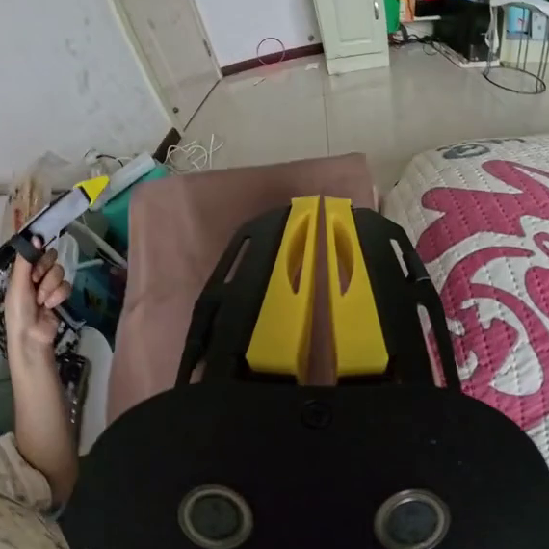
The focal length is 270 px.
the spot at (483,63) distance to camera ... 1.03 m
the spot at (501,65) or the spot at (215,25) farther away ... The spot at (215,25)
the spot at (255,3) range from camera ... 1.51 m
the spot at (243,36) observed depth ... 1.78 m
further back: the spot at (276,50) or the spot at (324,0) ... The spot at (276,50)
